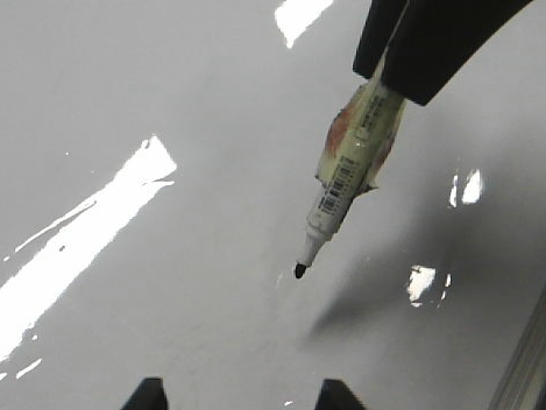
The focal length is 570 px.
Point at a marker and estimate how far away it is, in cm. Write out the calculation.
Pixel: (362, 131)
Endpoints: (299, 277), (383, 85)
Apparent size = sqrt((383 - 299)^2 + (277 - 85)^2) = 210 px
Physical size ≈ 8.8 cm
Distance from the camera = focal length * physical size / apparent size = 570 * 8.8 / 210 = 23.9 cm
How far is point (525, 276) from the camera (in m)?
0.301
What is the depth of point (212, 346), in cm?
26.9
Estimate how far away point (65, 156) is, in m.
0.306
